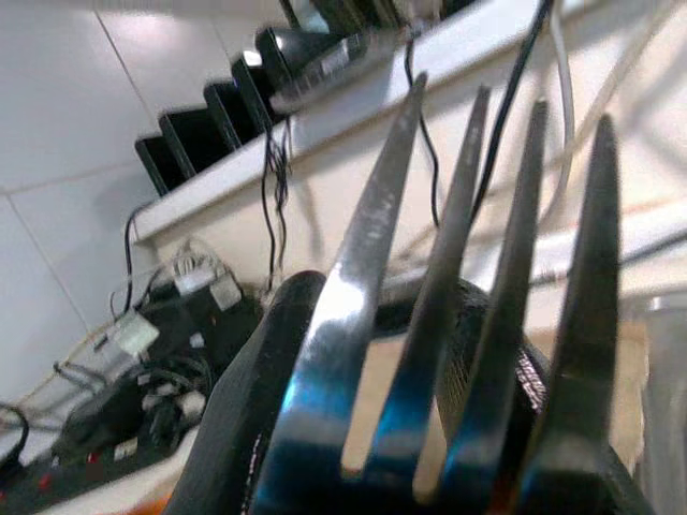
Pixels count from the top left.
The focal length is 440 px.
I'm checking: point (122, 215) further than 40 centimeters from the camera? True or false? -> True
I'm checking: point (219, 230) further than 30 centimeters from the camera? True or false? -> True
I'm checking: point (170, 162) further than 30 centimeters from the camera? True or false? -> True
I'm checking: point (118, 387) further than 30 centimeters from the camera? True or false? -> True
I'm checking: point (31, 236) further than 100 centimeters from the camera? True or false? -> False
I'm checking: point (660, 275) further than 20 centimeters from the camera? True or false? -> True
